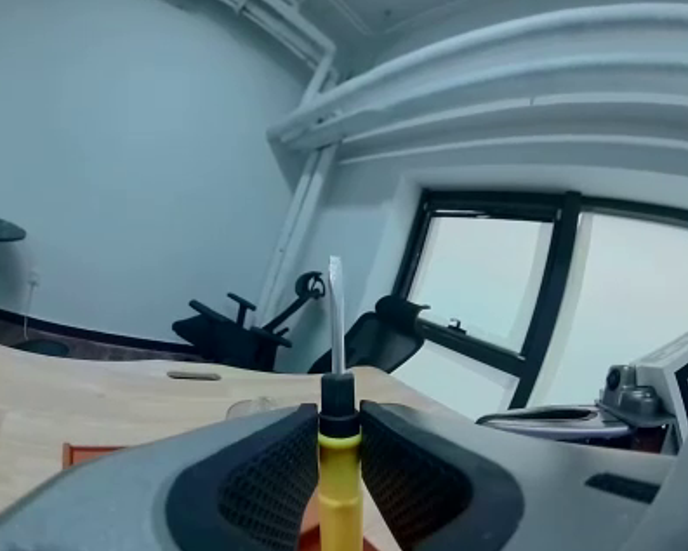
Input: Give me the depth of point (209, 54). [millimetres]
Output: 1542 millimetres.
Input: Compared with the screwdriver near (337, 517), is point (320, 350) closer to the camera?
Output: No.
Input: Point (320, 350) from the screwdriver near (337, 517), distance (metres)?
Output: 1.651 metres.
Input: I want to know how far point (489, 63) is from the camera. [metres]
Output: 0.892 metres.
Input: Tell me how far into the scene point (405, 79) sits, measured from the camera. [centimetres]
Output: 105.1 centimetres.
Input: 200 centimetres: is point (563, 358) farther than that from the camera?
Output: No.
